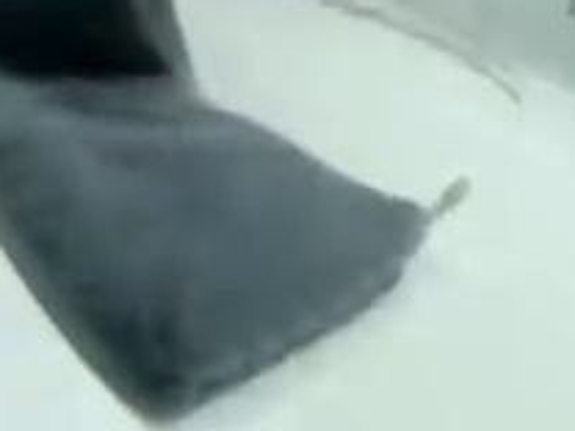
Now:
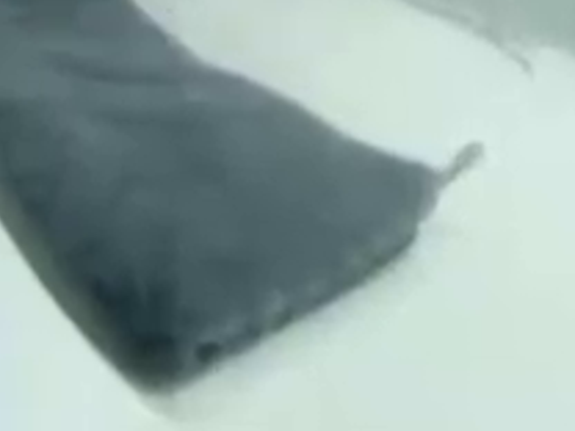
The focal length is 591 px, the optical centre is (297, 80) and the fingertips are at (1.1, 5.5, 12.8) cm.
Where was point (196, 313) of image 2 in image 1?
[198, 351]
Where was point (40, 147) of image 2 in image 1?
[45, 183]
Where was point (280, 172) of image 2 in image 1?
[272, 211]
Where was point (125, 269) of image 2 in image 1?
[129, 306]
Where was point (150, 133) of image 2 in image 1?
[151, 169]
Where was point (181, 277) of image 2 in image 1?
[181, 314]
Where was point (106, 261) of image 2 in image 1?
[109, 297]
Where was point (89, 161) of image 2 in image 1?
[93, 196]
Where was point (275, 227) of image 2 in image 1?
[270, 264]
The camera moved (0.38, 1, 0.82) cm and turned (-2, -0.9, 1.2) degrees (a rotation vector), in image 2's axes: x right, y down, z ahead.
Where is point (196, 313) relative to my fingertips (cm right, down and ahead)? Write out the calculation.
In image 1: (198, 351)
Lens distortion: too large to triangulate
Depth by eye ~ 16.9 cm
Right of the camera ~ -3.1 cm
Down from the camera ~ 7.2 cm
Offset = (right, down, depth) - fingertips = (-3.1, 7.2, 16.9) - (1.1, 5.5, 12.8) = (-4.2, 1.7, 4.1) cm
If I closed now, would that point be between the fingertips? no
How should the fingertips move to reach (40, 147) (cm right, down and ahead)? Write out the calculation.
In image 1: (45, 183)
Lens distortion: too large to triangulate
Depth by eye ~ 22.2 cm
Right of the camera ~ -10.5 cm
Down from the camera ~ 2.7 cm
Offset = (right, down, depth) - fingertips = (-10.5, 2.7, 22.2) - (1.1, 5.5, 12.8) = (-11.6, -2.8, 9.4) cm
If I closed now, would that point be between the fingertips? no
